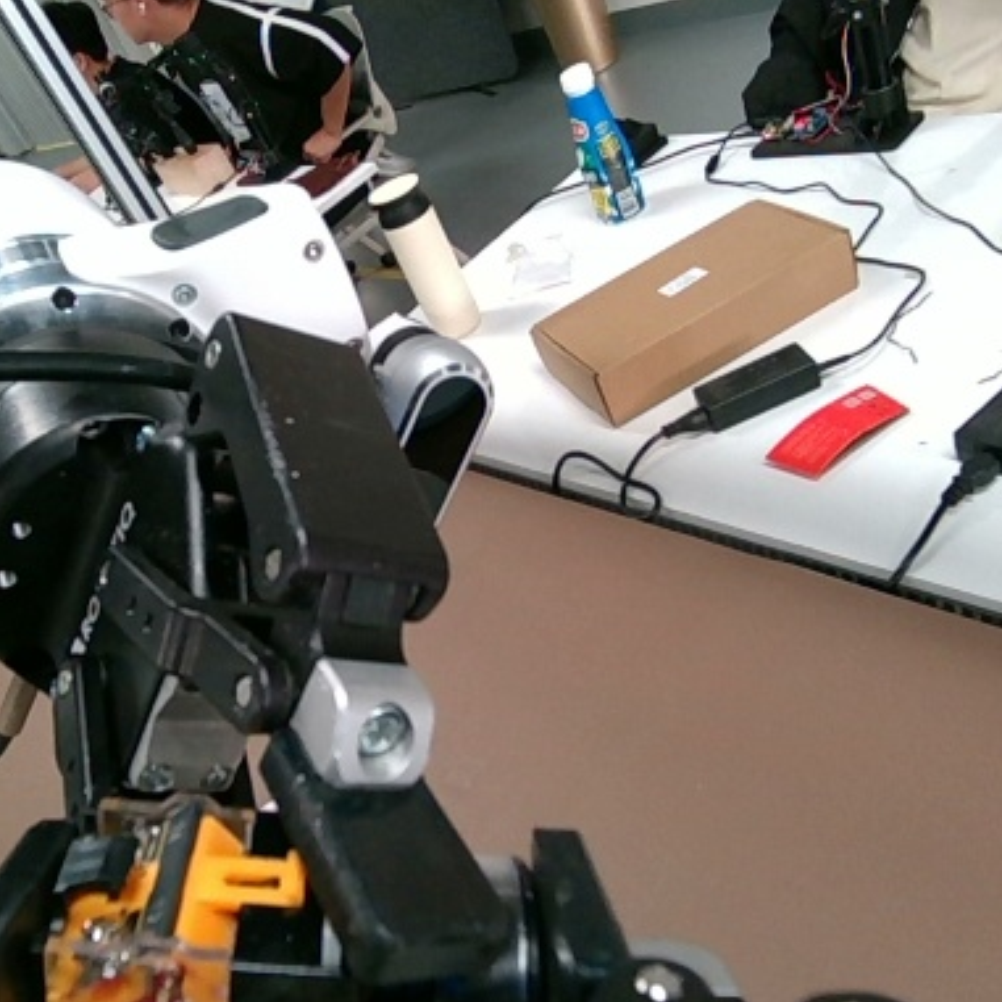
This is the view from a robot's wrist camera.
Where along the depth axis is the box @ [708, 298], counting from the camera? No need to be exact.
approx. 104 cm
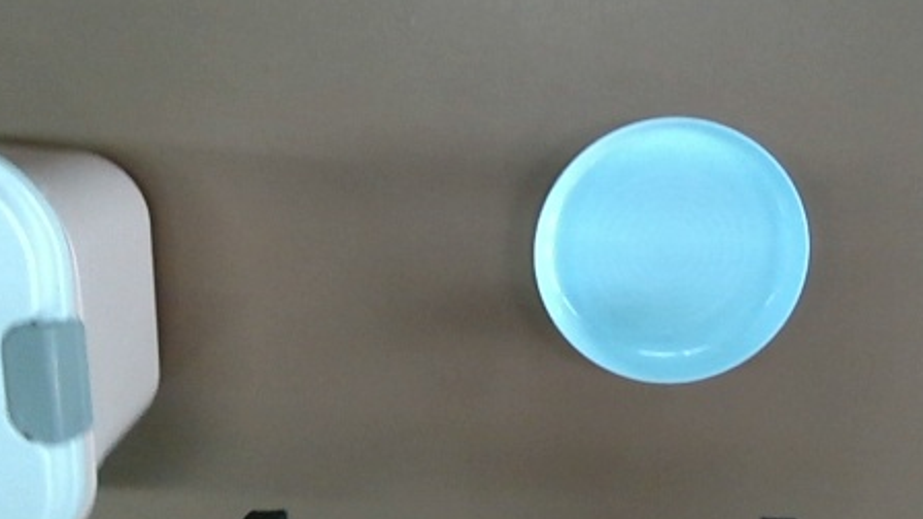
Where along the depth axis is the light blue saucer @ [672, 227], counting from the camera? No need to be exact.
approx. 55 cm
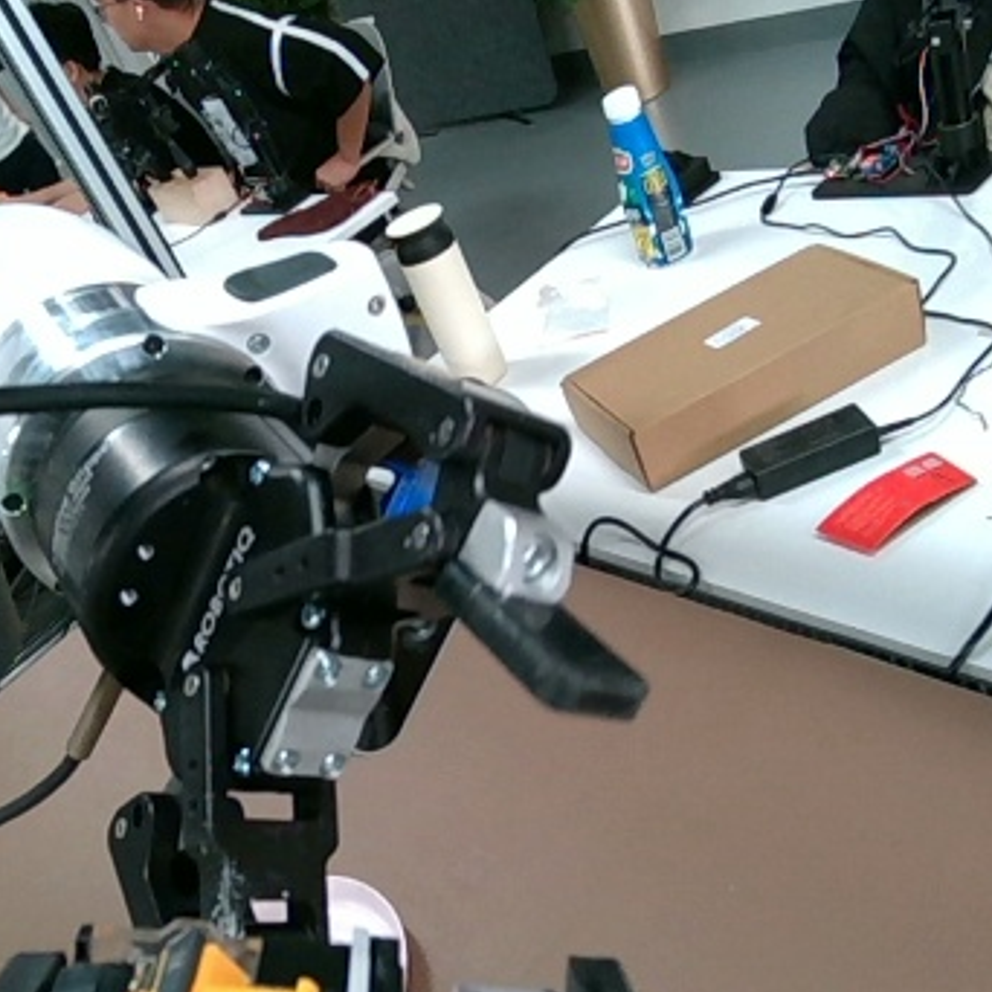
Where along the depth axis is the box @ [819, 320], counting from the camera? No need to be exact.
approx. 103 cm
